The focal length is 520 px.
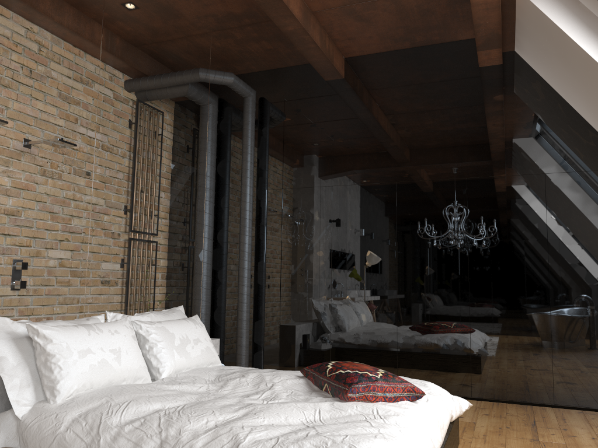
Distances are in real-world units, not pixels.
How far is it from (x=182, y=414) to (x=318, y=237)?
3.19 metres

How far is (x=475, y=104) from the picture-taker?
4.89 m

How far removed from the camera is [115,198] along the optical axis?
3732 mm

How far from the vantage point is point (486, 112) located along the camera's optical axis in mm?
4842

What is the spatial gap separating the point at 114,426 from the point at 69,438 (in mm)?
189

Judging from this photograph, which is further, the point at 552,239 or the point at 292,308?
the point at 292,308

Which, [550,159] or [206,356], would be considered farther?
[550,159]

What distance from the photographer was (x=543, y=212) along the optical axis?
4.56m

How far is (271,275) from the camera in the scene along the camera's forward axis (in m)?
5.47

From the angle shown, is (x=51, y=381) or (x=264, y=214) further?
(x=264, y=214)

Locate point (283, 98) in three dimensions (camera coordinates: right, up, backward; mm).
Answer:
(-169, 1370, -5662)

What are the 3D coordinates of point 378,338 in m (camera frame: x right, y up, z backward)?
(0.76, -1.10, -4.98)

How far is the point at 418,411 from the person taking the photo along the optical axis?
101 inches

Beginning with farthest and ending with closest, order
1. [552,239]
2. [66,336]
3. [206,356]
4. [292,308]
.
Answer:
[292,308] → [552,239] → [206,356] → [66,336]

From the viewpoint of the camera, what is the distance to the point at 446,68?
503 cm

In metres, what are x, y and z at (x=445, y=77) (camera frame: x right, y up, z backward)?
(1.42, 1.42, -5.02)

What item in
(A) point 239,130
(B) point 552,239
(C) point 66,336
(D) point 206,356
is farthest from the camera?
(A) point 239,130

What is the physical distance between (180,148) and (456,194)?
256 cm

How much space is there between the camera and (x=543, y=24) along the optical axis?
3.85 m

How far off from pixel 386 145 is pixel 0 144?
3.43 m

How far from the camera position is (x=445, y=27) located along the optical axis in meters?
4.76

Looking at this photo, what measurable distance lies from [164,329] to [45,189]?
3.74ft

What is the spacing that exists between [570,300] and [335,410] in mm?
2916
